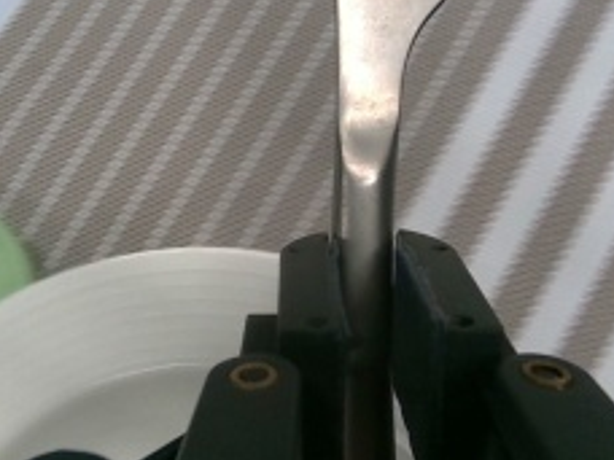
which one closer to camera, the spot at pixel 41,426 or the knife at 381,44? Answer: The knife at 381,44
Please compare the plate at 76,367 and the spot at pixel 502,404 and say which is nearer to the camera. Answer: The spot at pixel 502,404
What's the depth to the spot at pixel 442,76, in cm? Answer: About 18.4 cm
